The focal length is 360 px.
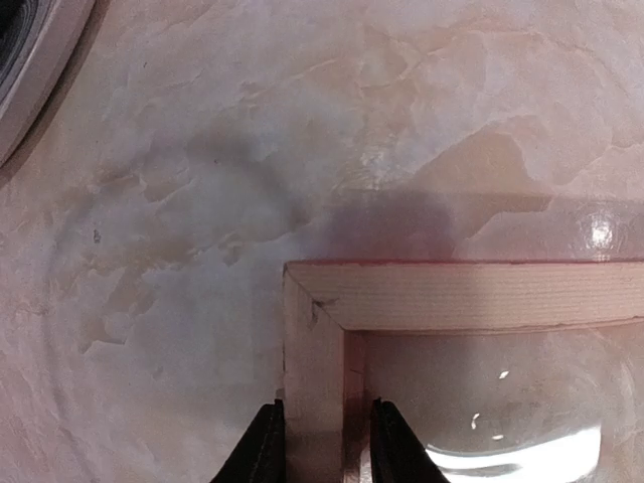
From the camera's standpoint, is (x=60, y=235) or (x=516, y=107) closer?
(x=516, y=107)

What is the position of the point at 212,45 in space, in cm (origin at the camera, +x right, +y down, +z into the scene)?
(-3.9, -7.0, 10.9)

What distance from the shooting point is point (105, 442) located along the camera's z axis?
117mm

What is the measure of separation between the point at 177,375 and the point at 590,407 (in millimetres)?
143

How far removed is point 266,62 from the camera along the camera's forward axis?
0.106m

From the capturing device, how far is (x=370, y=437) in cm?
9.8

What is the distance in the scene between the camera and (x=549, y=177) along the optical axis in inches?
3.61

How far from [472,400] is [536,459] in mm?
38

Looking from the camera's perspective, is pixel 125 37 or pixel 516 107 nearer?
pixel 516 107

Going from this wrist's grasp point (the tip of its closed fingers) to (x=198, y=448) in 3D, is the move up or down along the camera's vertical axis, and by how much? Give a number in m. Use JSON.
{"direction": "down", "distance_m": 0.024}

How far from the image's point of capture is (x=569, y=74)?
3.53 inches

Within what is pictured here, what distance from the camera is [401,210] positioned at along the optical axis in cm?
9.9

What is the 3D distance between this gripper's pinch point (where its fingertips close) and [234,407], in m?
0.033

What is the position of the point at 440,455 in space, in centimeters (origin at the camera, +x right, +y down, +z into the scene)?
(3.8, 6.9, 9.6)

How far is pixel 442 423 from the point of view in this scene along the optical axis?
9.6 centimetres

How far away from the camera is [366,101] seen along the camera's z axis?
101 millimetres

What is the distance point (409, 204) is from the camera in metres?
0.099

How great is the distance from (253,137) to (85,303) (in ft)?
0.303

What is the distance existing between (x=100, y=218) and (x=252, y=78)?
7.6 centimetres

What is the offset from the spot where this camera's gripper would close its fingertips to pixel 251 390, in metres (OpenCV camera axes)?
(-0.024, -0.003, 0.012)

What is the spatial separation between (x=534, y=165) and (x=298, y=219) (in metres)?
0.074

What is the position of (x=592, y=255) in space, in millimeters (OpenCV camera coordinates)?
(84, 4, 89)

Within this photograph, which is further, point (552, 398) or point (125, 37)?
point (125, 37)

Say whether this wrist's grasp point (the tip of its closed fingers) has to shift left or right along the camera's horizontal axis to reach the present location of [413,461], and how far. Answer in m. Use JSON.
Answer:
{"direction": "right", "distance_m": 0.017}

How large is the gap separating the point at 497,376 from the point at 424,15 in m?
0.117
